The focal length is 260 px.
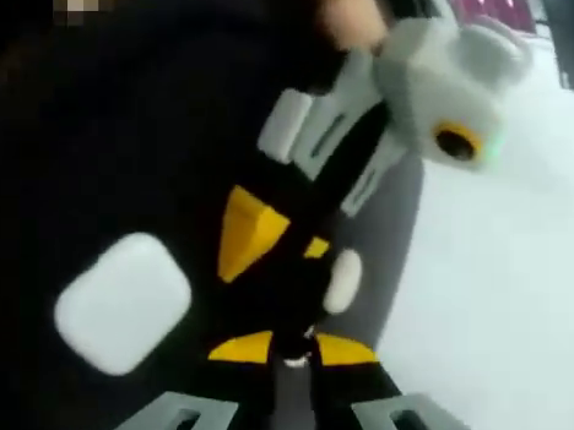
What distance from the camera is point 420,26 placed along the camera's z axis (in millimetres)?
92

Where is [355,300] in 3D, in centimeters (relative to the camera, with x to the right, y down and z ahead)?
(9.2, 11.7, 33.1)

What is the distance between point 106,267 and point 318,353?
3.47 inches

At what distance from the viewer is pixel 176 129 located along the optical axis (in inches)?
4.28

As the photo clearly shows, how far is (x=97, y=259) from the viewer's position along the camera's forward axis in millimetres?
80

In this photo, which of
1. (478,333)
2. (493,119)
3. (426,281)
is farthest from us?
(426,281)

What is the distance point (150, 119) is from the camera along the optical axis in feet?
0.320

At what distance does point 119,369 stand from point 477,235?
761mm

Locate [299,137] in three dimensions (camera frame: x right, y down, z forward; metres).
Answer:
(0.005, -0.033, 0.108)

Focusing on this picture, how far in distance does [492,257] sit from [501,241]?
0.055 m

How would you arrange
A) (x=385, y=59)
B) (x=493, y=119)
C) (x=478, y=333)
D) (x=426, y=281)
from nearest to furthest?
(x=493, y=119) < (x=385, y=59) < (x=478, y=333) < (x=426, y=281)

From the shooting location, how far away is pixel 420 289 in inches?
22.79

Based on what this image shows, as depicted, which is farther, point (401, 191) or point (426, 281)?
point (426, 281)

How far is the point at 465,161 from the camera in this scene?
0.360ft

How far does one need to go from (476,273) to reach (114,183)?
0.710 meters

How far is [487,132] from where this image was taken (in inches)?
3.36

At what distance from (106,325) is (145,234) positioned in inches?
1.61

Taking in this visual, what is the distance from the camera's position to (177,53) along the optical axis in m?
0.099

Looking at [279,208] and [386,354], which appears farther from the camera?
[386,354]

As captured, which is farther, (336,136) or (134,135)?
(336,136)

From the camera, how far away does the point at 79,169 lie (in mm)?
76

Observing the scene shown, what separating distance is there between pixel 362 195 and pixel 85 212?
0.153 meters

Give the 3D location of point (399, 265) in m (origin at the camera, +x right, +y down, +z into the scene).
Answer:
(0.264, 0.119, 0.564)
